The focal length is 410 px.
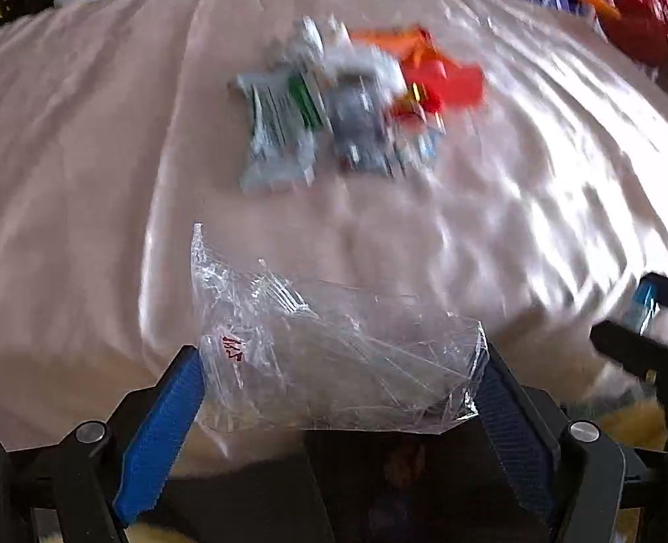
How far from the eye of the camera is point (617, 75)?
0.397 m

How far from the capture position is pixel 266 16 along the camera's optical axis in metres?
0.367

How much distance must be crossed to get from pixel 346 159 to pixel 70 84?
0.272 m

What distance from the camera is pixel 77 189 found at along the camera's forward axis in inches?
8.66

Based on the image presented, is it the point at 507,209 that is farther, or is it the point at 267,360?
the point at 507,209

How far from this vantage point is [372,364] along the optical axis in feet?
0.346

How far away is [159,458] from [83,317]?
135 millimetres

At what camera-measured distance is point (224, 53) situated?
1.038 feet

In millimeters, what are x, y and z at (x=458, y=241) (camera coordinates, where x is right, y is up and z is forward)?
(71, 17, 225)

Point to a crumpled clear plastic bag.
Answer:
(332,354)

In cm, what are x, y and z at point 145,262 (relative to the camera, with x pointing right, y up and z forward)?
(-9.9, 0.3, 19.8)

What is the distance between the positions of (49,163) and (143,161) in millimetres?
80

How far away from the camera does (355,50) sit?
0.231 metres

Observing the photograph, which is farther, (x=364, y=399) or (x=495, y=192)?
(x=495, y=192)

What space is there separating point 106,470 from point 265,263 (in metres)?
0.149

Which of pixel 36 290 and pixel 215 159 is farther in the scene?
pixel 215 159

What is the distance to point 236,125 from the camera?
262 mm

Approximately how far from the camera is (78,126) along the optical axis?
0.253m
